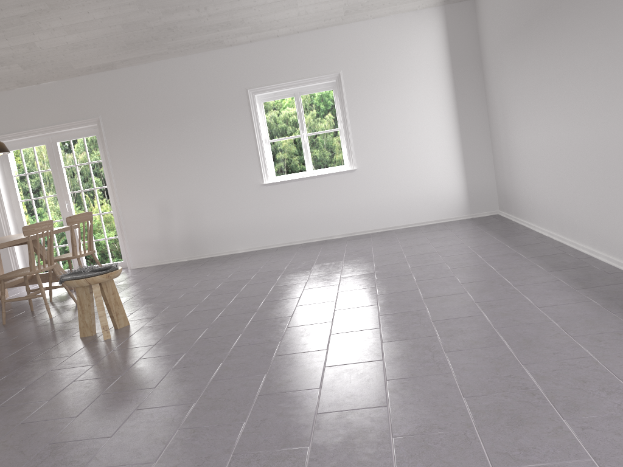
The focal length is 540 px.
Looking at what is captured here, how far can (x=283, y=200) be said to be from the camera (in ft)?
23.3

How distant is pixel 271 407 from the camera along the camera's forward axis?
7.87 feet

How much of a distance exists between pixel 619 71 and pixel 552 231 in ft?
6.43

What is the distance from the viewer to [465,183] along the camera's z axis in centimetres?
684

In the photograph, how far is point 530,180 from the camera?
210 inches

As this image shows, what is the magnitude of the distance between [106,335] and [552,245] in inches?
146

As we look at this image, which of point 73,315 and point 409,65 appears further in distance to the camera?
point 409,65

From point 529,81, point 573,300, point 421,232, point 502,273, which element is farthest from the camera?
point 421,232

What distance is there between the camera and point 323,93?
23.1 feet

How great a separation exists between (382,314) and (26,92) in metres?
6.16

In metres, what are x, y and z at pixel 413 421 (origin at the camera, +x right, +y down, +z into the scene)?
(0.39, 0.72, 2.07)

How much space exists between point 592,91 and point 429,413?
270 centimetres

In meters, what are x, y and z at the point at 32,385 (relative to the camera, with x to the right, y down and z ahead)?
(-1.67, 0.91, 3.22)

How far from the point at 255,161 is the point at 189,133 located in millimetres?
948

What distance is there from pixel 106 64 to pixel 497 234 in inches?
207

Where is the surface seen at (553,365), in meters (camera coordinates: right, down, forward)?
(1.05, 0.57, 2.34)

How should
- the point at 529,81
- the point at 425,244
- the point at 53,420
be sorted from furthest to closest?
the point at 425,244
the point at 529,81
the point at 53,420

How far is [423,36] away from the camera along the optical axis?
6628mm

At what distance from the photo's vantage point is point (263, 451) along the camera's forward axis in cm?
204

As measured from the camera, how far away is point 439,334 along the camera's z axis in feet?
9.65

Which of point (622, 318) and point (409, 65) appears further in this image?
point (409, 65)

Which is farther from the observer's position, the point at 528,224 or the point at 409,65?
the point at 409,65

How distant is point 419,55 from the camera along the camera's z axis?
21.9ft
